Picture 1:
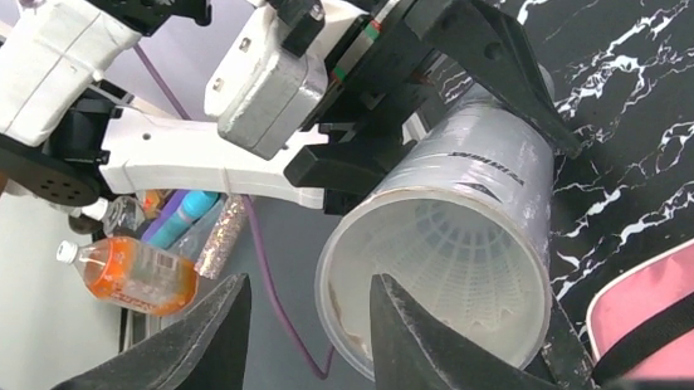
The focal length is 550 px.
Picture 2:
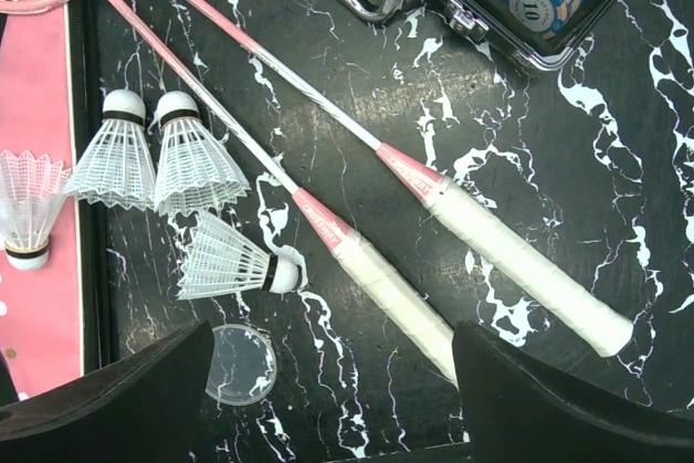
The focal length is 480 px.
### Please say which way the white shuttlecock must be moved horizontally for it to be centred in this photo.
right

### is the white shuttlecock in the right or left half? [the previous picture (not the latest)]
right

